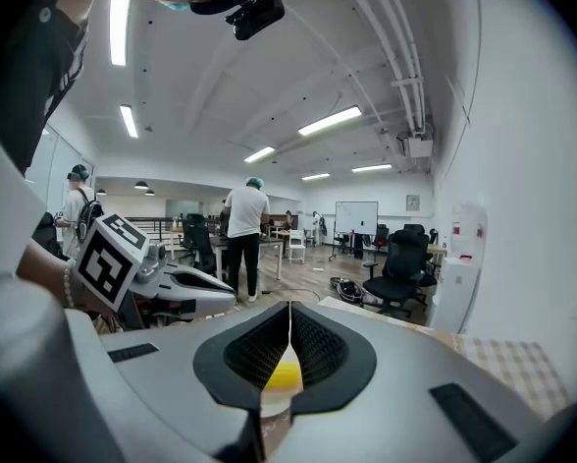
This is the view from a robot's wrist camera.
**I want the one farther from the camera, the spot at pixel [344, 287] or the spot at pixel [170, 179].**
It would be the spot at pixel [170, 179].

**I want the one farther from the camera, the spot at pixel [341, 214] or the spot at pixel [316, 254].**
It would be the spot at pixel [316, 254].

**I want the one farther from the camera, the spot at pixel [291, 140] or the spot at pixel [393, 320].**
It would be the spot at pixel [291, 140].

**Can you tell how far the spot at pixel [297, 147] is from the camera?**
About 412 centimeters from the camera.

